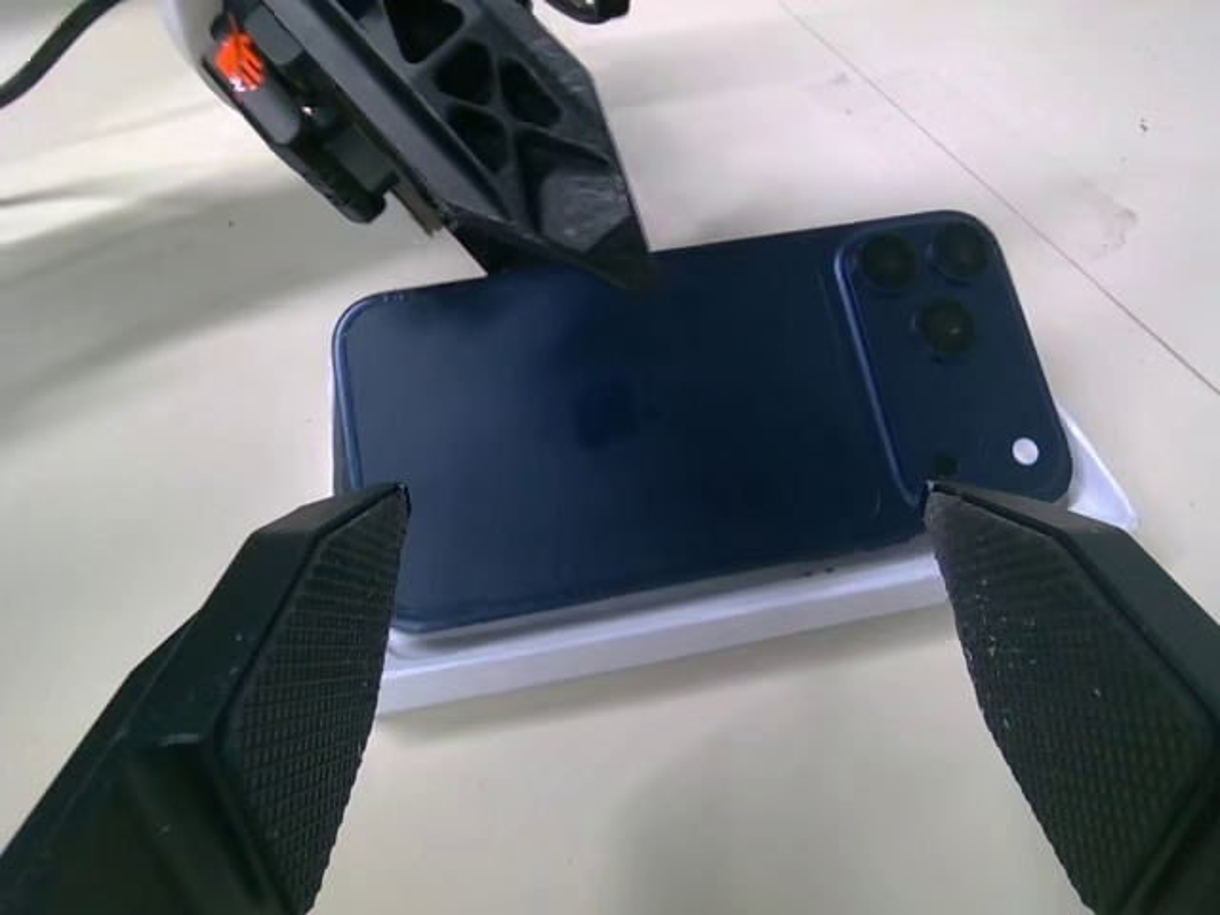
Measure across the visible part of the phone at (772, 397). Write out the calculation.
Real size ≈ 16.0 cm
Edge pixels: (336, 475), (1034, 351)
Size in the image = √((1034 − 336)² + (475 − 351)²) = 709 px
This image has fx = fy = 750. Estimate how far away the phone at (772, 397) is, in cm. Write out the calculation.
Distance = focal length × real size / size in the image = 750 × 16.0 / 709 = 16.9 cm
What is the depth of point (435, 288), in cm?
16.2
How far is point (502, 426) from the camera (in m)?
0.15
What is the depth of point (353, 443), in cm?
15.4
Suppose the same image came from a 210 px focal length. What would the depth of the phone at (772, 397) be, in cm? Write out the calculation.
Distance = focal length × real size / size in the image = 210 × 16.0 / 709 = 4.7 cm
